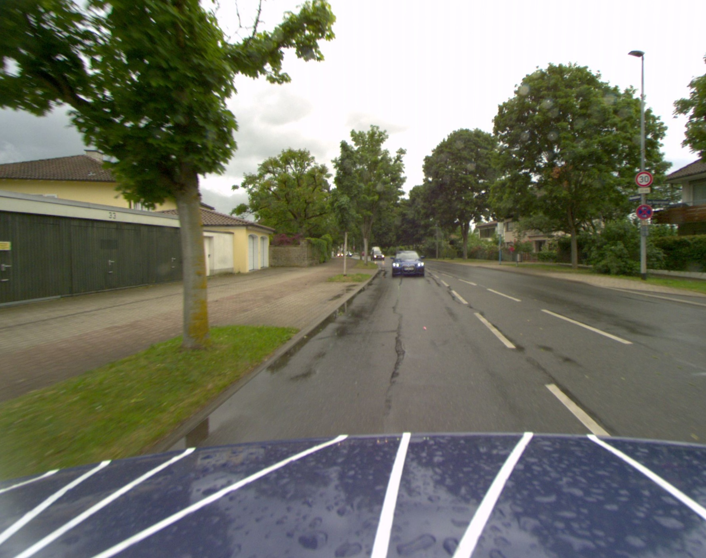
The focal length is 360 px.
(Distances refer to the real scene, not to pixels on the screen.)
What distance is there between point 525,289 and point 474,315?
17.8 feet

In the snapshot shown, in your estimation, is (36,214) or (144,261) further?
(144,261)

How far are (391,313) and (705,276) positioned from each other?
16.8 metres

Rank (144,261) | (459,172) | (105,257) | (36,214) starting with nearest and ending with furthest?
1. (36,214)
2. (105,257)
3. (144,261)
4. (459,172)

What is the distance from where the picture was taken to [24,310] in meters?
10.4

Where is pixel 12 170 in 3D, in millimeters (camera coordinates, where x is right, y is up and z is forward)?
(-22454, 7468, 27764)

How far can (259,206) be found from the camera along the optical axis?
34.6 metres

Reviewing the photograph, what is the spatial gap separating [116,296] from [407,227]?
43.3 metres

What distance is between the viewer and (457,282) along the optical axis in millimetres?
16038

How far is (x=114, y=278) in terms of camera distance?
44.4ft

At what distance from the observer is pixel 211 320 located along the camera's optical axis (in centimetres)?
889

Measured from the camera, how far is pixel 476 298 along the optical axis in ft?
36.2

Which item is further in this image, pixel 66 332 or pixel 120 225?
pixel 120 225

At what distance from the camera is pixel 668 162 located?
16594 millimetres

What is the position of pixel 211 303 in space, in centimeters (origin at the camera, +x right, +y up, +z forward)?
(-396, -68, 1138)

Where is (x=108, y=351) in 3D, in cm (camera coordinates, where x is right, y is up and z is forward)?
(-375, -112, 649)

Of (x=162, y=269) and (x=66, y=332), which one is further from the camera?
(x=162, y=269)

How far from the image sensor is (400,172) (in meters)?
27.2

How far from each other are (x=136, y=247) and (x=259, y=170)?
73.5 feet

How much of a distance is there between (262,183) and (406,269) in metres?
16.8

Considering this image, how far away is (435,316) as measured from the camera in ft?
28.2

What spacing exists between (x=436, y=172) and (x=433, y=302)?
28.5 meters

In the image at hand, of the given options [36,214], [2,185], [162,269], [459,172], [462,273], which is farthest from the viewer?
[459,172]
